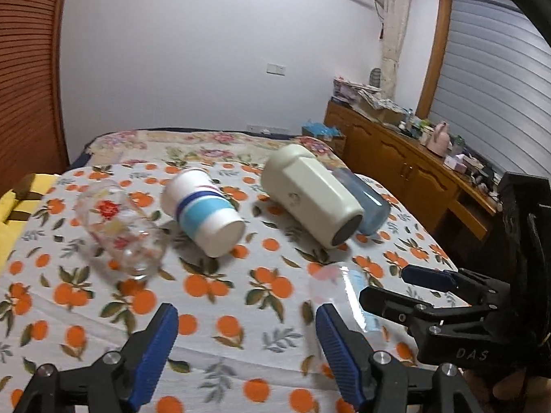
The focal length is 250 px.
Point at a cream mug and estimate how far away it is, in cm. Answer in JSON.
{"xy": [311, 197], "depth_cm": 28.4}
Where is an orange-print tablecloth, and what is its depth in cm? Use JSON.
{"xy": [210, 339], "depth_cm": 19.6}
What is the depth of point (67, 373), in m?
0.063
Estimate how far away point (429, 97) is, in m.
1.363
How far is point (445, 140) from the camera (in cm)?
114.7
